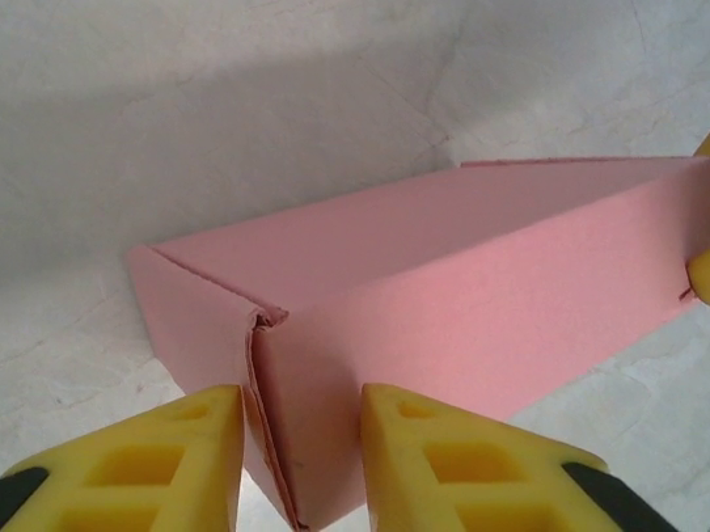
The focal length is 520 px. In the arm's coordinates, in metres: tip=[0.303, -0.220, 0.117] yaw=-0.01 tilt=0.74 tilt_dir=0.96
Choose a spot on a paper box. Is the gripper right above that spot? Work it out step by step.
Paper box: pixel (470, 286)
Where the gripper would land: (300, 413)
Offset right in the image ≈ 0.035 m
Offset up in the image ≈ 0.022 m
Image right, in the arm's axes = (cos(yaw), sin(yaw)) = (cos(-0.01), sin(-0.01)) = (1.000, -0.010)
Image up, in the arm's axes = (-sin(yaw), cos(yaw)) = (0.010, 1.000)
Move = offset right * image right + offset up * image up = 0.035 * (1.000, -0.010) + 0.022 * (0.010, 1.000) = (0.035, 0.022) m
Goal = tip + move = (0.303, -0.220) + (0.035, 0.022) = (0.338, -0.198) m
Length of the move = sqrt(0.035^2 + 0.022^2) = 0.041 m
Lined up (within 0.02 m)? 0.041 >= 0.02, so no
